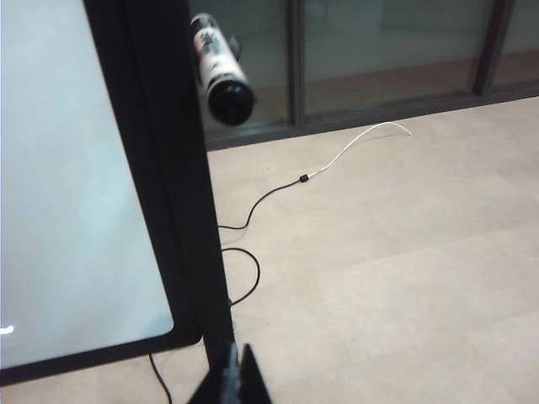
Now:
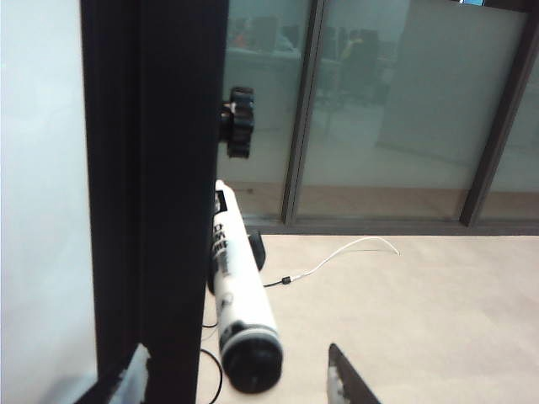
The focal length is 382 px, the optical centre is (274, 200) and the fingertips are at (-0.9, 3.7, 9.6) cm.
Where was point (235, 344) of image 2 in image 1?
[215, 85]
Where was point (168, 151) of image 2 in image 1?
out of view
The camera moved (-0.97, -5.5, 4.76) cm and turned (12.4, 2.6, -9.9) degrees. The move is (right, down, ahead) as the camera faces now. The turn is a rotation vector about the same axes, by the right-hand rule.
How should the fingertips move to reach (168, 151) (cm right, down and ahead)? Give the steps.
Same point in image 1: out of view, so can't triangulate
Estimated depth ≈ 10.4 cm
Right of the camera = (x - centre x) · depth / focal length = (168 - 274) · 10.4 / 382 = -2.9 cm
Down from the camera = (y - centre y) · depth / focal length = (151 - 200) · 10.4 / 382 = -1.3 cm
Offset = (right, down, depth) - fingertips = (-2.9, -1.3, 10.4) - (-0.9, 3.7, 9.6) = (-2.0, -5.0, 0.8) cm
Between the fingers? no
